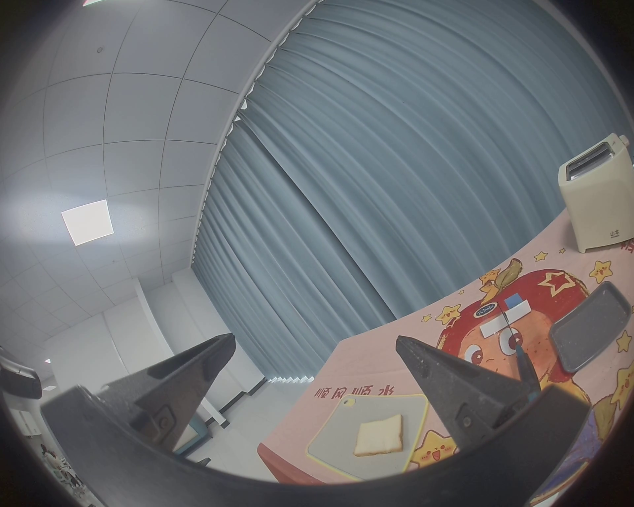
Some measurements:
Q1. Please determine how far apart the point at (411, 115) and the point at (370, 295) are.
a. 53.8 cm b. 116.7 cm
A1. b

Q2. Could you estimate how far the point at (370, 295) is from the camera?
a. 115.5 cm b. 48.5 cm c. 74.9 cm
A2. a

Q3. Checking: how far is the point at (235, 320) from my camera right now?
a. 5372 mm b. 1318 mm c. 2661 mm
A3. c

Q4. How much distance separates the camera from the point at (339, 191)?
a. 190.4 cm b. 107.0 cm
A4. b

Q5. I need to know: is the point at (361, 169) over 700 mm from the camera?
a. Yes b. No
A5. a

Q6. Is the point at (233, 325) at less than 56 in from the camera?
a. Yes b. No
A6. b

